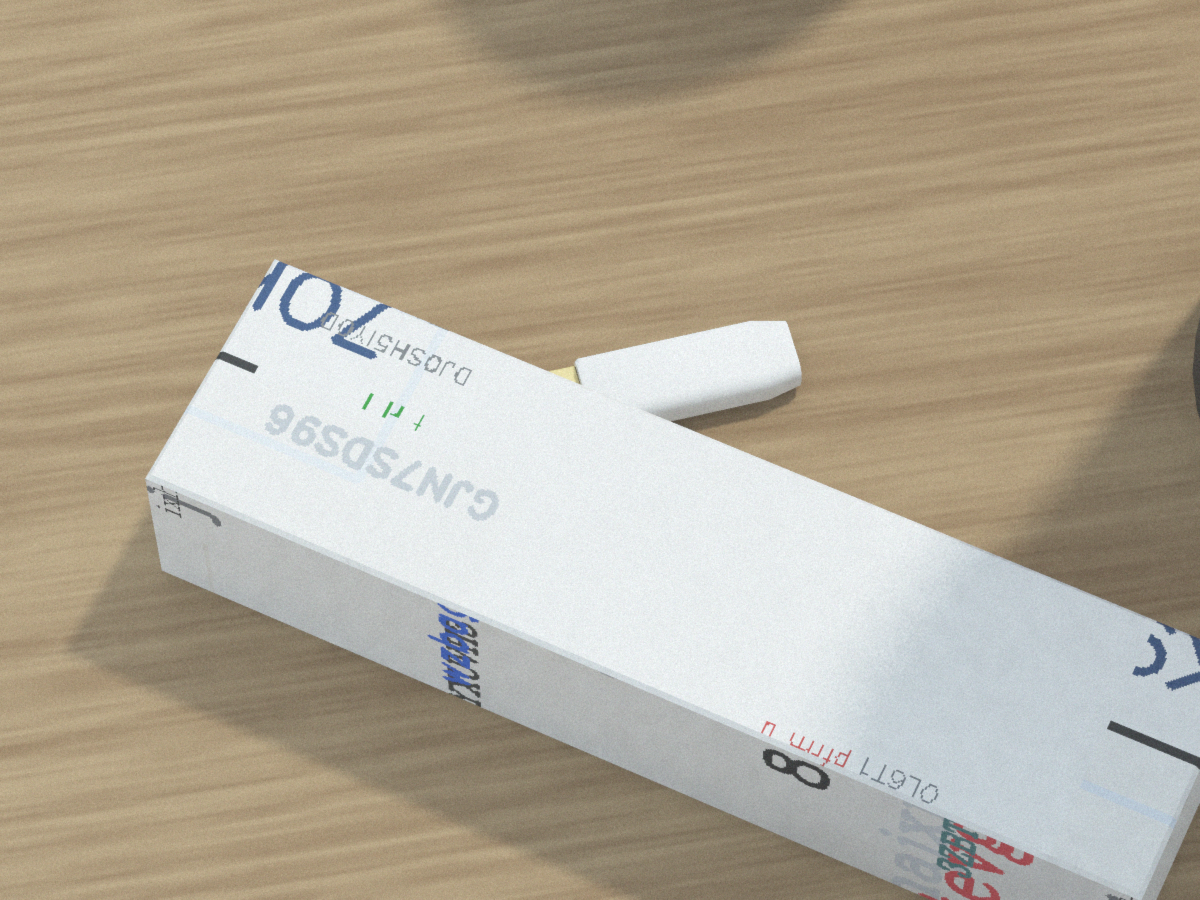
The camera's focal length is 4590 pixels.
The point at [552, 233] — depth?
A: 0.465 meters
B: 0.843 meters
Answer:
B
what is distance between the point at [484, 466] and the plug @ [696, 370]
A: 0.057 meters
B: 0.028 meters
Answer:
A
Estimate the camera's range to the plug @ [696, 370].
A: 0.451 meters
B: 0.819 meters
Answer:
B
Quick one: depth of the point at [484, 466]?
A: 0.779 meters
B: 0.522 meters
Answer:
A
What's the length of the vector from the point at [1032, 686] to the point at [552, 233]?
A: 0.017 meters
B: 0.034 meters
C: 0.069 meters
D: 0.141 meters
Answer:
D
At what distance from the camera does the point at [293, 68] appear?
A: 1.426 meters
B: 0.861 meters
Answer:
B
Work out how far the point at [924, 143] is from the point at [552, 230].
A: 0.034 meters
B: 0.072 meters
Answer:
B
